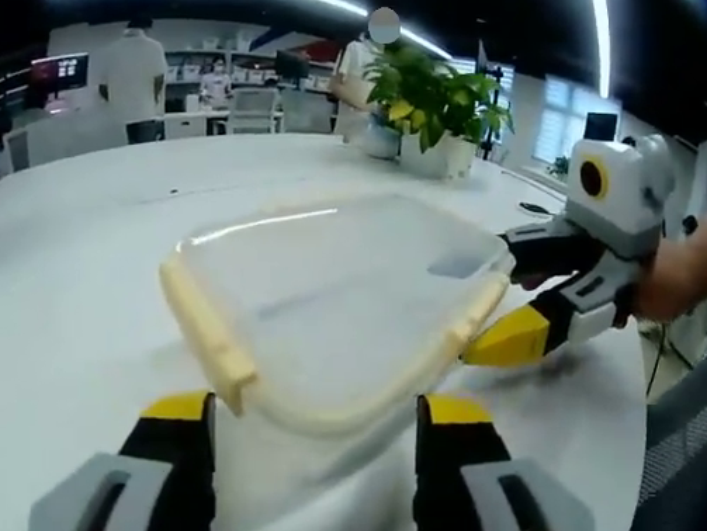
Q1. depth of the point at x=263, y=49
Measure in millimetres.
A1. 4436

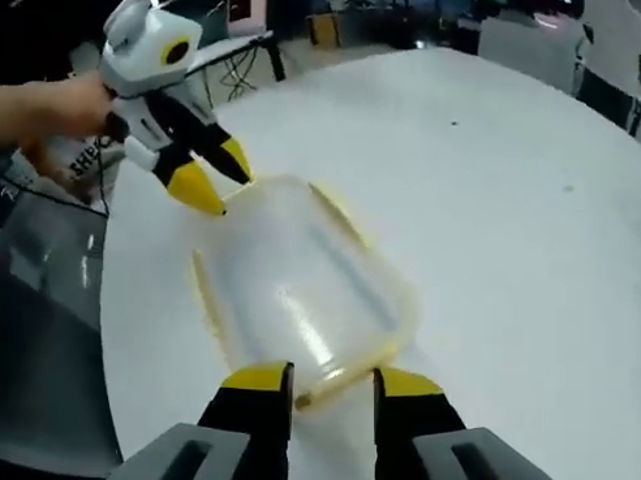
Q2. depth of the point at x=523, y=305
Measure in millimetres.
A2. 190

